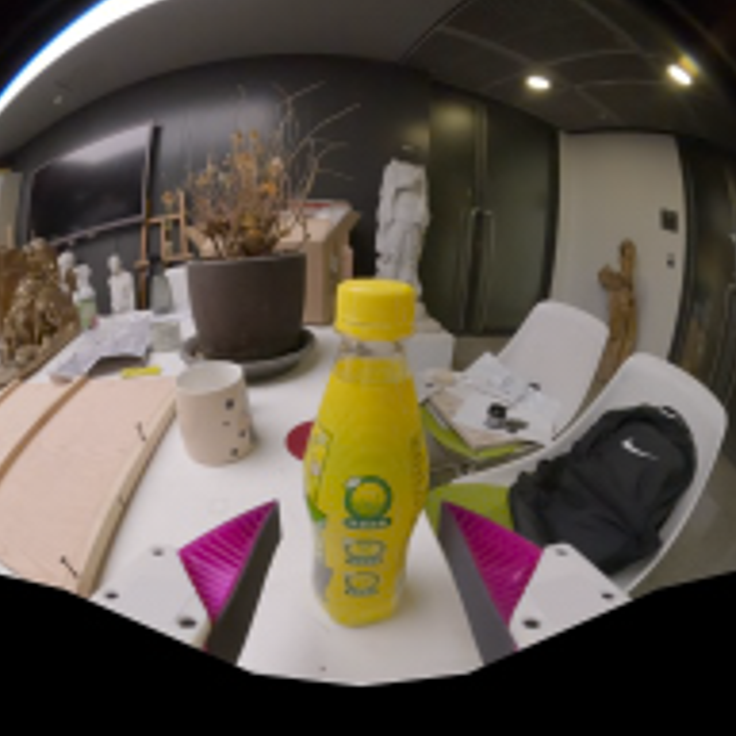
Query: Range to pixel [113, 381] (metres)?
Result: 0.514 m
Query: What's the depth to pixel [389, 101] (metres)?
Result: 2.192 m
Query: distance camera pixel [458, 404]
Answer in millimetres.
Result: 1070 mm
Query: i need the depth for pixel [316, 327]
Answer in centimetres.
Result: 84.6 cm
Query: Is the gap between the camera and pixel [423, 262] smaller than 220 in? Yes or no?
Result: yes
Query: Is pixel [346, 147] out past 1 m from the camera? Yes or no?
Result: yes
